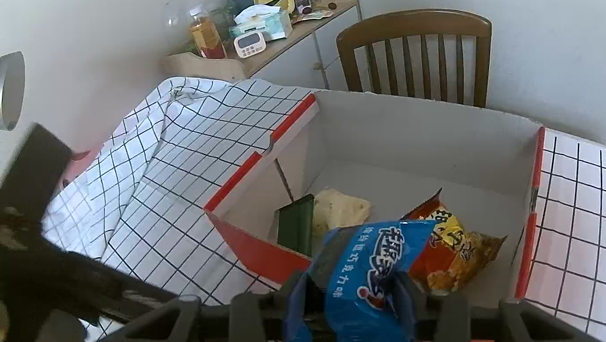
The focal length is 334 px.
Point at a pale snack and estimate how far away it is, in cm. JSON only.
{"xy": [342, 206], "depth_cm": 36.1}
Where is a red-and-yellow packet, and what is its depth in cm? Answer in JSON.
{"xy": [451, 248], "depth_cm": 27.5}
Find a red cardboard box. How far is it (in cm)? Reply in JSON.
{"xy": [263, 251], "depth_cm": 27.3}
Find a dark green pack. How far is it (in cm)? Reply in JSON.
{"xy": [297, 226], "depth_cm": 35.7}
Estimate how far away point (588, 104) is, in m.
0.905
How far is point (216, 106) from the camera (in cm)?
67.2
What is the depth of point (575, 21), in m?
0.737
